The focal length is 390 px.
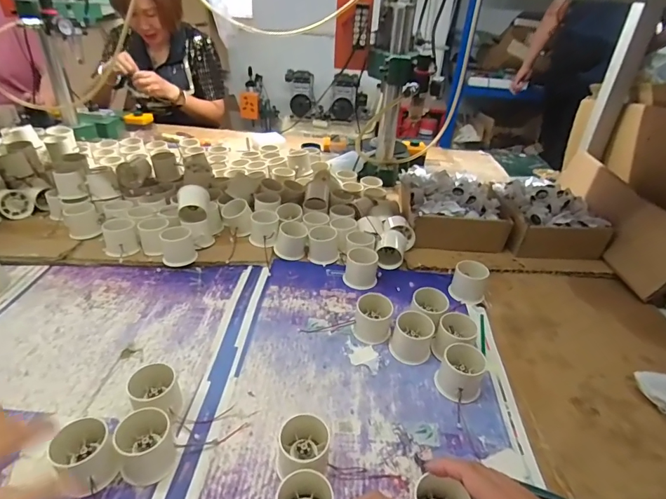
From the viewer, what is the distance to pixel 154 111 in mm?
1474

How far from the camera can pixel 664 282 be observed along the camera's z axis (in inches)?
26.76

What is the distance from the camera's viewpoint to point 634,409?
0.499m

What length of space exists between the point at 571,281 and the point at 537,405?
0.312 meters

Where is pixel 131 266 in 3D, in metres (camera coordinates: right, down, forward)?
(-0.345, 0.029, 0.676)

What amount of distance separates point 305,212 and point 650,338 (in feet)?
1.988

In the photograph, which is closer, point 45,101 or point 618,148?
point 618,148

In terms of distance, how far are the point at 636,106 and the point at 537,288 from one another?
0.516 m

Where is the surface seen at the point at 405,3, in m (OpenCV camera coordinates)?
(0.149, -0.501, 0.804)

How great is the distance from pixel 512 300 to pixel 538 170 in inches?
29.12

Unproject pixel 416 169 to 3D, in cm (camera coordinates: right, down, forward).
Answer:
(18.6, -17.7, 87.6)

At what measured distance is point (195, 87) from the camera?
1.517 m

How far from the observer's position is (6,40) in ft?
4.817

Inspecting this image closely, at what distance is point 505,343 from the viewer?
578 mm

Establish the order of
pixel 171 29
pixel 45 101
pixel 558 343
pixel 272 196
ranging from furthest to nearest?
pixel 45 101
pixel 171 29
pixel 272 196
pixel 558 343

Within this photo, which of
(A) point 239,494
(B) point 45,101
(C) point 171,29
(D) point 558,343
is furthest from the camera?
(B) point 45,101

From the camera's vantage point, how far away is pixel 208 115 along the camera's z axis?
152.2 cm

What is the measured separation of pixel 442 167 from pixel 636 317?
0.669 m

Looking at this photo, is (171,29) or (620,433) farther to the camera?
(171,29)

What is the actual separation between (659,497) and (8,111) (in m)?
1.771

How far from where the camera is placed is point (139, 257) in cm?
68.1

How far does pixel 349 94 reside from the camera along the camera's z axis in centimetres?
275.5

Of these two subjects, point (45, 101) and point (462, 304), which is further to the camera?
point (45, 101)
